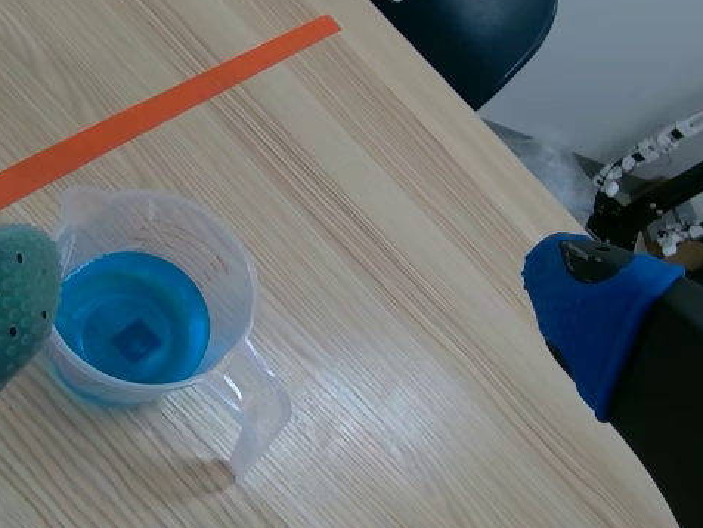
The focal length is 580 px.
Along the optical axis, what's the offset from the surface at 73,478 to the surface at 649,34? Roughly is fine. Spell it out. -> one hundred seven centimetres
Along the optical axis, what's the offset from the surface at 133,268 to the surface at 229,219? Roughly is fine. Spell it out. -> eight centimetres
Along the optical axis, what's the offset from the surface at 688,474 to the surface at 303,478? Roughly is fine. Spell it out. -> twenty-five centimetres
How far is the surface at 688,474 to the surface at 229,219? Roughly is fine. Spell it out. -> thirty-three centimetres
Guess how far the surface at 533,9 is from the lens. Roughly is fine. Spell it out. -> sixty centimetres
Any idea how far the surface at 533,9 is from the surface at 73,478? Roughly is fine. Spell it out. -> fifty-nine centimetres
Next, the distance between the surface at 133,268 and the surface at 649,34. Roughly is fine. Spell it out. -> one hundred forty-five centimetres
